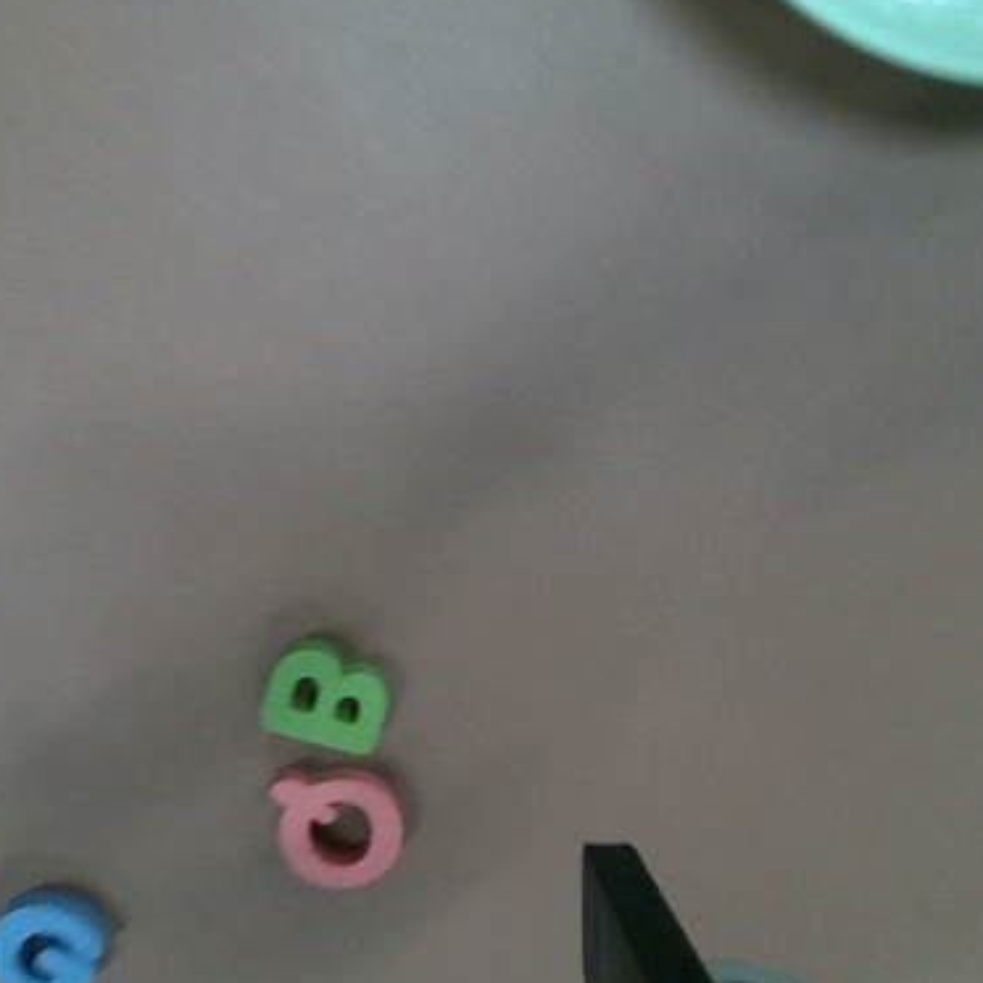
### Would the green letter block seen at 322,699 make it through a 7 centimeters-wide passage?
Yep

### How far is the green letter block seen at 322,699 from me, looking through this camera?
265 millimeters

